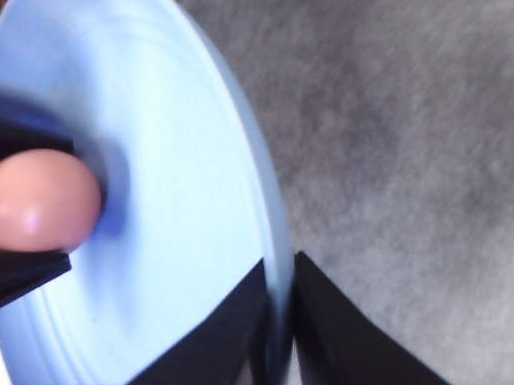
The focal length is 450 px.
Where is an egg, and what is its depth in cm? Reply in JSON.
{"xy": [36, 202], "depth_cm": 16.0}
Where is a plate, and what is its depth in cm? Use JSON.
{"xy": [96, 60], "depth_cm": 17.1}
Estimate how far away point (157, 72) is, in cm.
14.9
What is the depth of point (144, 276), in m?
0.170
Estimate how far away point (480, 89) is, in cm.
18.0
